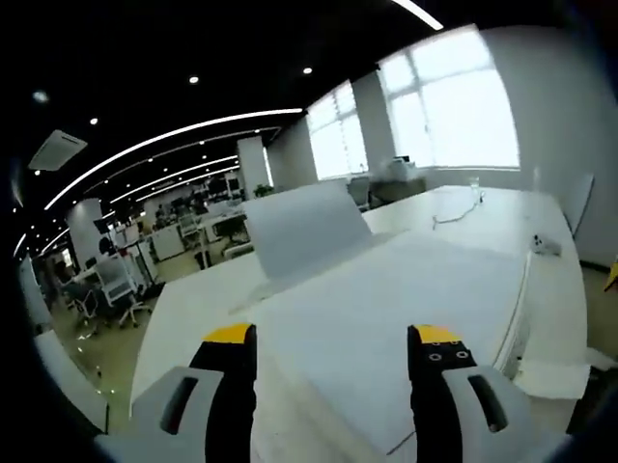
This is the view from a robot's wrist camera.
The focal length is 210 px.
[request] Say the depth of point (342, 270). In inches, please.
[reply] 11.3 inches
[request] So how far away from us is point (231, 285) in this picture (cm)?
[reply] 63.1 centimeters
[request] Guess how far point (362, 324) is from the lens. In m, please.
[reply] 0.176 meters
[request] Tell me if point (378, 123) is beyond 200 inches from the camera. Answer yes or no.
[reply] No
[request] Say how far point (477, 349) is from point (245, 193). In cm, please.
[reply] 527.3 centimeters
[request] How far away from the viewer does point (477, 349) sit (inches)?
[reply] 4.2 inches
